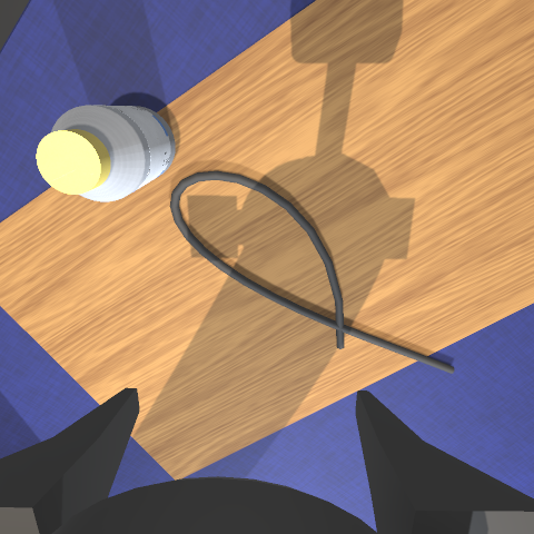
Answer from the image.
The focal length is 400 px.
In this image, how far are the gripper's fingertips from the bottle?
(A) 8.3 cm
(B) 14.1 cm
(C) 24.2 cm
(D) 4.8 cm
B
Relative to the gripper's current aim, how far over and up or down is pixel (372, 522)?
(A) right 11.6 cm, then up 33.5 cm
(B) left 11.6 cm, then down 33.5 cm
(C) left 11.6 cm, then up 33.5 cm
(D) right 11.6 cm, then down 33.5 cm
D
Work out where to send the fingers, relative to themselves, to reach pixel (412, 0).
(A) left 10.0 cm, then down 17.0 cm, then forward 19.1 cm
(B) left 10.0 cm, then up 17.0 cm, then forward 19.1 cm
(C) right 10.0 cm, then down 17.0 cm, then forward 19.1 cm
(D) right 10.0 cm, then up 17.0 cm, then forward 19.1 cm
D
To center pixel (270, 217) on the gripper's axis, what sideways and vertical motion is required?
(A) right 0.5 cm, then up 2.2 cm
(B) right 0.5 cm, then down 2.2 cm
A
How far must I push the gripper forward so the fingertips line up with pixel (270, 217)?
(A) 19.2 cm
(B) 8.8 cm
A
In the direction the gripper is pointing, how far off is pixel (372, 522)?
(A) 13.4 cm
(B) 20.4 cm
B
